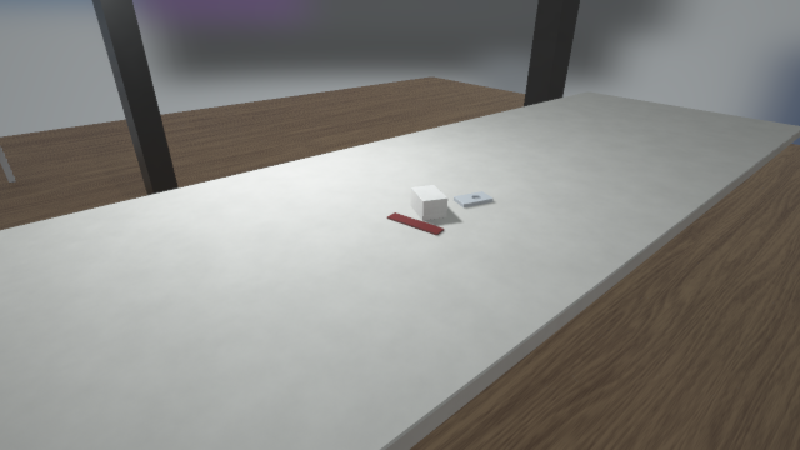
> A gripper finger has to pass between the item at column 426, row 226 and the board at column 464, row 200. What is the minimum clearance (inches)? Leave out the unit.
4
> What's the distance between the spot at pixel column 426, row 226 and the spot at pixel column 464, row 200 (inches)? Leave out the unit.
5
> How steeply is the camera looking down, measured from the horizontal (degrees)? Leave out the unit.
28
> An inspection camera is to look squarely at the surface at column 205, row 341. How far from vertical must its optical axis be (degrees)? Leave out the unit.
0
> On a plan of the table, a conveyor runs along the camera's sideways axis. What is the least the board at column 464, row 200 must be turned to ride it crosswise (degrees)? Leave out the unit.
66
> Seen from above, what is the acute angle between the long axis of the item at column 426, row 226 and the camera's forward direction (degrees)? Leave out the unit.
54
